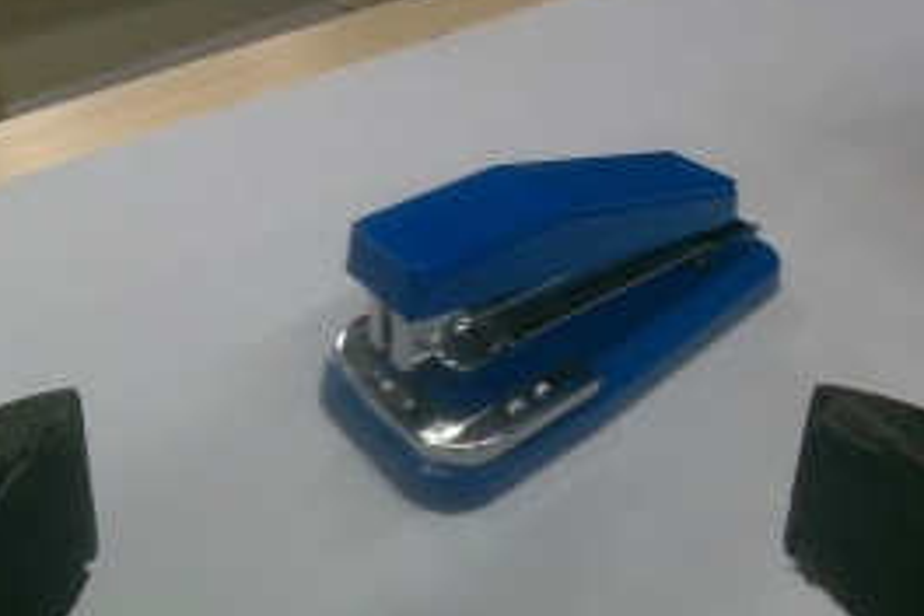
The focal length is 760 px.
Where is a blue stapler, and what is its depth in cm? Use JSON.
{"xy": [554, 274], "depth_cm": 16.9}
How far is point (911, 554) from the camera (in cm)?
7.5
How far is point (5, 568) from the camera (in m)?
0.072
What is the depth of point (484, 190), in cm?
16.0
